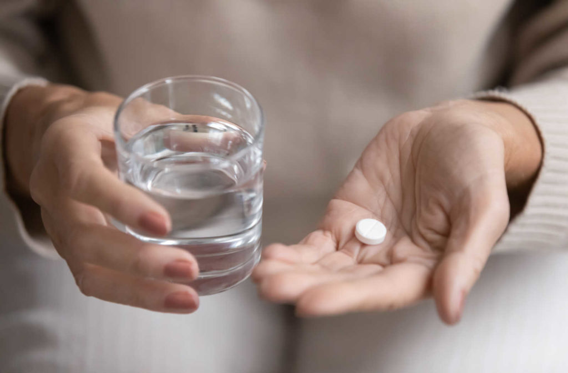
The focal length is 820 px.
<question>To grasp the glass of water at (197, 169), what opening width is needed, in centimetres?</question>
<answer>Roughly 7.9 centimetres</answer>
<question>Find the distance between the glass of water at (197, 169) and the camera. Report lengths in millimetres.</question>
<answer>Roughly 383 millimetres</answer>
